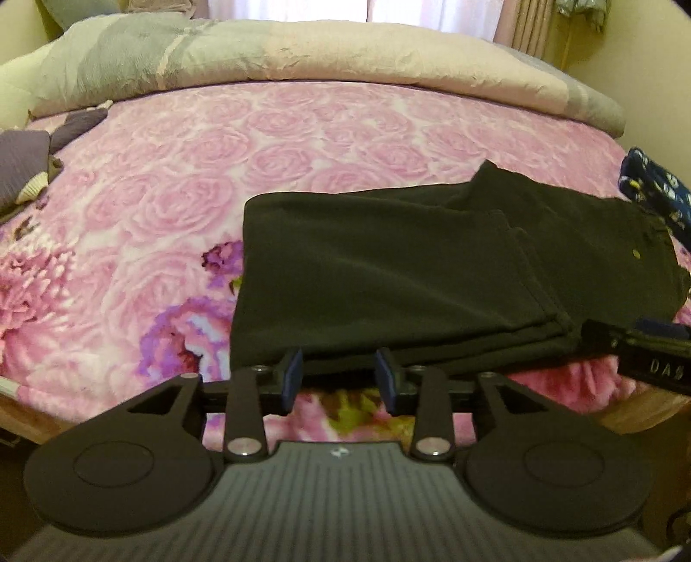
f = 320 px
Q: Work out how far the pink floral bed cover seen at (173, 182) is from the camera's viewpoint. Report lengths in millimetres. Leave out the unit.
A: 363
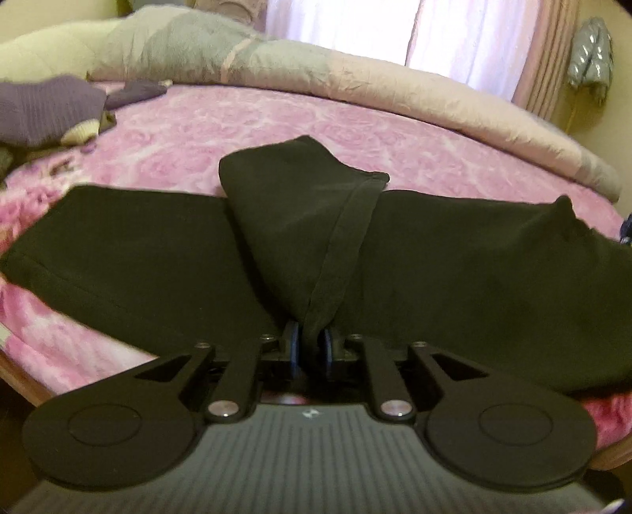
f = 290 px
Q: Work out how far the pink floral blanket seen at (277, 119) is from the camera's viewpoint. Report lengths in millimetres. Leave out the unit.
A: 493
